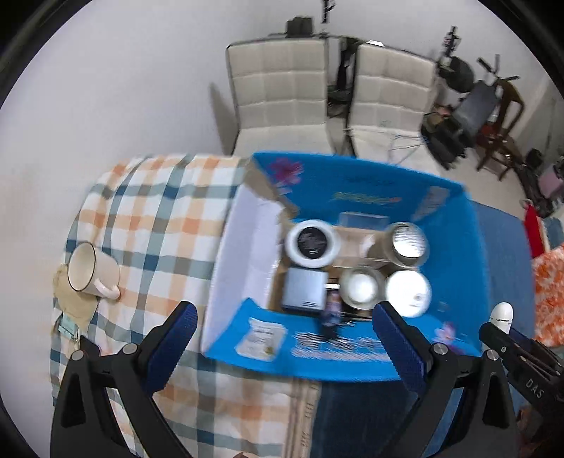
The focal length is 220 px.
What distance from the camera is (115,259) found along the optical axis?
1.072 feet

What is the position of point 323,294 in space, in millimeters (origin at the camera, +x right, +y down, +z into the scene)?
(50, 70, 261)

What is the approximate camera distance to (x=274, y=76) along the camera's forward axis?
2.204ft

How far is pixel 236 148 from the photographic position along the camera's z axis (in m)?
0.82

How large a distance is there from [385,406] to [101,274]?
492mm

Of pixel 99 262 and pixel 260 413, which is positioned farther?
pixel 99 262

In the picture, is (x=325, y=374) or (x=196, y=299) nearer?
(x=325, y=374)

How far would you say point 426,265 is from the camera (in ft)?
0.92

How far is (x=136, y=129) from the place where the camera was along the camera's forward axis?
0.45 m

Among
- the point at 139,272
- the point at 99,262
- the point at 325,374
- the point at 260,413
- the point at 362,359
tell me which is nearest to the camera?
the point at 325,374

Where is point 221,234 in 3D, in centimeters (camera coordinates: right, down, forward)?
(-9.8, -0.7, 33.6)

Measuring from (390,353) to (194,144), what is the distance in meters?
0.94

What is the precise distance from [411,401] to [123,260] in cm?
55.0

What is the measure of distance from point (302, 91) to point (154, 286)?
2.773 ft

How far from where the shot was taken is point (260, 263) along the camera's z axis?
29.2 centimetres

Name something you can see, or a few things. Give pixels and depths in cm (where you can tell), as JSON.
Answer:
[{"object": "checked cloth", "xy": [159, 225], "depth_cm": 34.4}, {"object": "cream mug", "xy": [92, 271]}, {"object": "dark flat box", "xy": [304, 289], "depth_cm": 26.5}, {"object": "open blue carton", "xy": [472, 253]}, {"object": "white-rimmed black disc", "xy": [312, 242], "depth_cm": 29.1}]

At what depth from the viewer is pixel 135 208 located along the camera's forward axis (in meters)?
0.35

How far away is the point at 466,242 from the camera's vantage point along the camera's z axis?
21.9 cm
